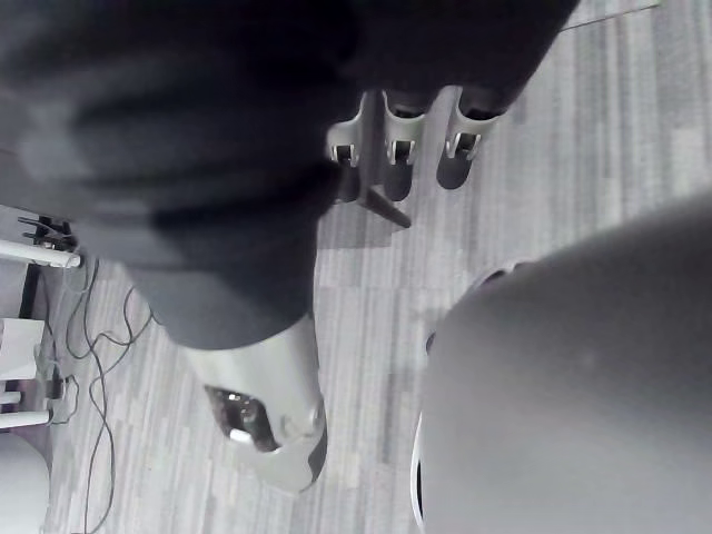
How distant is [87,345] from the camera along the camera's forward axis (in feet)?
5.026

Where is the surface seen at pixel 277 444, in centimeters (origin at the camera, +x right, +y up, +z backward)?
(-1.5, -3.7, -7.5)

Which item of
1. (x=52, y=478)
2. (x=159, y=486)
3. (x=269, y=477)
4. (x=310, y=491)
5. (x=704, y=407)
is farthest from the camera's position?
(x=52, y=478)

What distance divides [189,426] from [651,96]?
1.403 metres

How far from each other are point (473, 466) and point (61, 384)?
2066 mm

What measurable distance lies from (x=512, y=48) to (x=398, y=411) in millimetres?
742

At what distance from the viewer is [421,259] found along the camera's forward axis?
784mm

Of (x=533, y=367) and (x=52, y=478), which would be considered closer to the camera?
(x=533, y=367)

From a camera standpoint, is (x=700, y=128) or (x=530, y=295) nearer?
(x=530, y=295)

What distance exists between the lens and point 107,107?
3.9cm

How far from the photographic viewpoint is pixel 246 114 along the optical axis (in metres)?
0.045

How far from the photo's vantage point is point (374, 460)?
72.6cm

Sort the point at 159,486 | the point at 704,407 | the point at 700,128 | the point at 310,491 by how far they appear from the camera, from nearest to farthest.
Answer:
the point at 704,407 < the point at 700,128 < the point at 310,491 < the point at 159,486

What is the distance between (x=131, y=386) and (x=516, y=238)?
4.579 ft

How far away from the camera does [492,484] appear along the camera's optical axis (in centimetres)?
7.0

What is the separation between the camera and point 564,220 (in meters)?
0.647

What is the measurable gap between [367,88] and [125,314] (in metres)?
1.683

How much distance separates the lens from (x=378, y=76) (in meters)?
0.062

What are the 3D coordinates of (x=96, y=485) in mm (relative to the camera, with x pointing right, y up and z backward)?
(-925, -769, -1238)

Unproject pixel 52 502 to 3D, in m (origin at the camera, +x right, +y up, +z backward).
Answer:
(-1.216, -0.931, -1.370)

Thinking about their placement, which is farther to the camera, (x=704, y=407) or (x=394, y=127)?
(x=394, y=127)

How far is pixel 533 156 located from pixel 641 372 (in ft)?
2.549

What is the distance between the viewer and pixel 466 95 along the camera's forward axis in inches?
4.41
